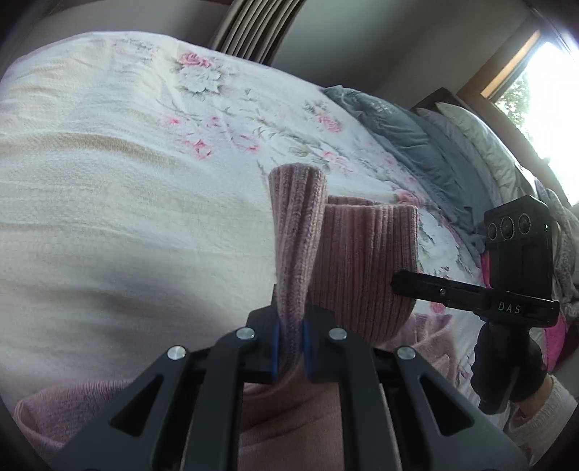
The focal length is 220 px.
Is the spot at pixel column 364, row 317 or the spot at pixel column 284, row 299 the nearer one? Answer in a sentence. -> The spot at pixel column 284, row 299 is closer to the camera.
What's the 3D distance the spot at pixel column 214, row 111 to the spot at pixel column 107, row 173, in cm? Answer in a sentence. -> It's about 24.3 centimetres.
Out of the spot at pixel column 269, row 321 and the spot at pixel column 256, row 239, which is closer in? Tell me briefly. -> Closer: the spot at pixel column 269, row 321
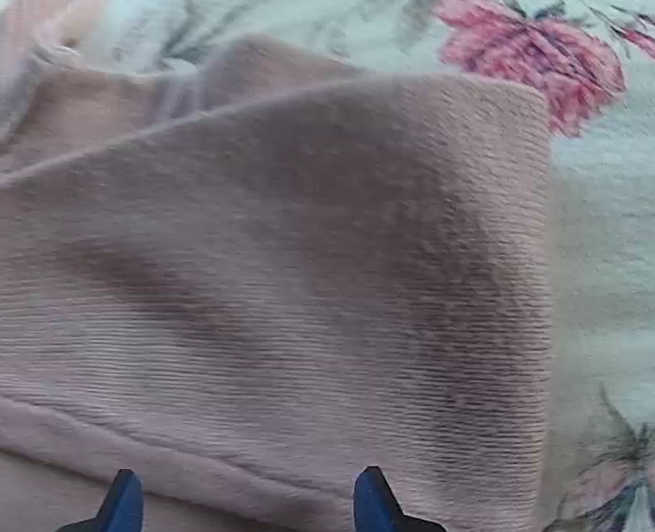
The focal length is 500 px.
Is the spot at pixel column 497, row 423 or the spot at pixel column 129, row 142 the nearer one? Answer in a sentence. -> The spot at pixel column 497, row 423 is closer to the camera.
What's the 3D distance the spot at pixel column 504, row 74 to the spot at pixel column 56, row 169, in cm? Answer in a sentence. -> It's about 19.2 centimetres.
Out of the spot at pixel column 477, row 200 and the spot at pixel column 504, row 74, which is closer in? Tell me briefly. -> Closer: the spot at pixel column 477, row 200
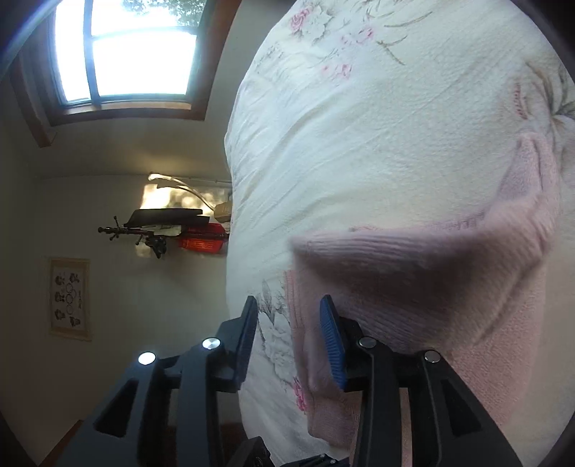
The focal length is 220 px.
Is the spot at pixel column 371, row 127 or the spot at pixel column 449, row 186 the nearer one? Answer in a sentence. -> The spot at pixel column 449, row 186 is closer to the camera.
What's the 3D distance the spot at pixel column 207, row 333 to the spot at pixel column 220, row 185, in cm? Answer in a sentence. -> It's about 167.1 centimetres.
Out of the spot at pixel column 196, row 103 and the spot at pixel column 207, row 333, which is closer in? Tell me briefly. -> Closer: the spot at pixel column 196, row 103
